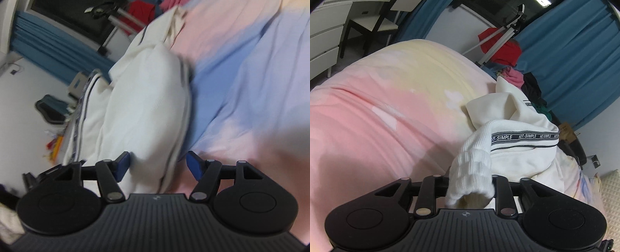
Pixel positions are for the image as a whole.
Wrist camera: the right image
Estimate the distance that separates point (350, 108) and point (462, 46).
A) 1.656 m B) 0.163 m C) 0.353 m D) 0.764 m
A
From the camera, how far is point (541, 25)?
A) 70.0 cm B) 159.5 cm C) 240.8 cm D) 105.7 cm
D
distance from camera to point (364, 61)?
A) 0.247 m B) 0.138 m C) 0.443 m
A
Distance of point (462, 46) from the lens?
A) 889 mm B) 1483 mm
B
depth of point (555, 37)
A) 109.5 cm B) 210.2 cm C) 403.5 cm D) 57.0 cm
A
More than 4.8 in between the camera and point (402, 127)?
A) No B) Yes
B
